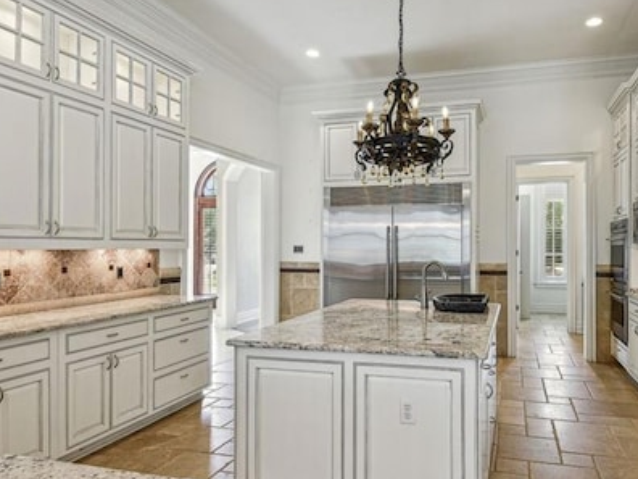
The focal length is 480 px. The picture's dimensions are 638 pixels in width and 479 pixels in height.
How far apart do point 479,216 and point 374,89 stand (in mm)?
2062

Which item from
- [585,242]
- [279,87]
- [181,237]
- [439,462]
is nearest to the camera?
[439,462]

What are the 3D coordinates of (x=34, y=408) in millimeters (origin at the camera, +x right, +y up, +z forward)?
(-1528, -924, 2896)

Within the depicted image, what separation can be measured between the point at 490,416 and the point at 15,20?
3583 millimetres

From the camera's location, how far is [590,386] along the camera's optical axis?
417cm

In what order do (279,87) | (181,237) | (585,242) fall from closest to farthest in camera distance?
(181,237), (585,242), (279,87)

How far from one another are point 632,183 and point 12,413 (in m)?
4.96

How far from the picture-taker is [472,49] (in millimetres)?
4767

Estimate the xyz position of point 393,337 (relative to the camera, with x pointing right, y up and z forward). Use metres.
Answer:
(0.37, -0.47, 2.30)

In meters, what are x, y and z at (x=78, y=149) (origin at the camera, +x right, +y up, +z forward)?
(-1.52, 0.59, 3.34)

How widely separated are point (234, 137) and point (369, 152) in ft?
9.48

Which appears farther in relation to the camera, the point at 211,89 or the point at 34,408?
the point at 211,89

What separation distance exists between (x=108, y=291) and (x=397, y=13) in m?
3.32

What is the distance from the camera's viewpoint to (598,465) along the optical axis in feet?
9.03

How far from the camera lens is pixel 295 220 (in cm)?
638

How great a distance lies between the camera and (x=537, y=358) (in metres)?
5.20

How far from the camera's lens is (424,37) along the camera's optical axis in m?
4.56

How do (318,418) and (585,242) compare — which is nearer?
(318,418)

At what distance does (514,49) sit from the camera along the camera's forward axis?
15.5 ft

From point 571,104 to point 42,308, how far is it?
209 inches

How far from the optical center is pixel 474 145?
4.94 metres

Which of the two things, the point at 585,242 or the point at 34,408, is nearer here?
the point at 34,408

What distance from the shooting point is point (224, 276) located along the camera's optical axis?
7977 mm
